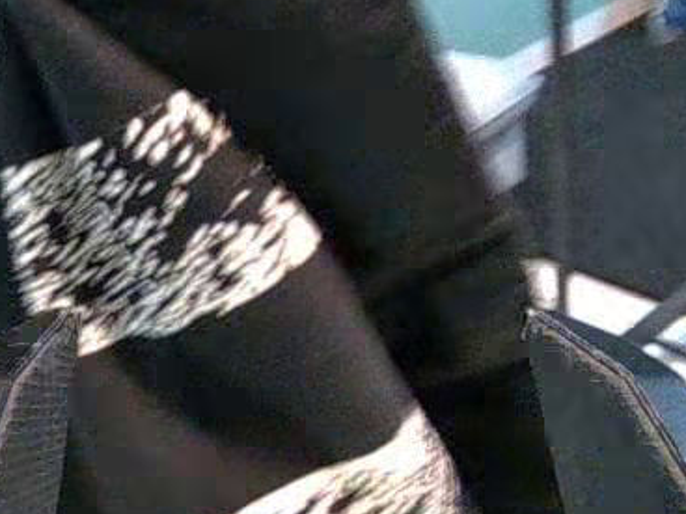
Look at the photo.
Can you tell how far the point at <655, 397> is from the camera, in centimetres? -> approximately 9.0 cm
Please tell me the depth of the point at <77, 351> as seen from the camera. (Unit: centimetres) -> approximately 11.0 cm
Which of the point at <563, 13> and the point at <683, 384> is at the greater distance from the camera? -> the point at <563, 13>
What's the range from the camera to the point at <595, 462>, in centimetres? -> approximately 9.5 cm
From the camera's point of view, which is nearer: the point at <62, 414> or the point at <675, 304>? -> the point at <62, 414>
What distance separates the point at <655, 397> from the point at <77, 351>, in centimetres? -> approximately 7.7 cm
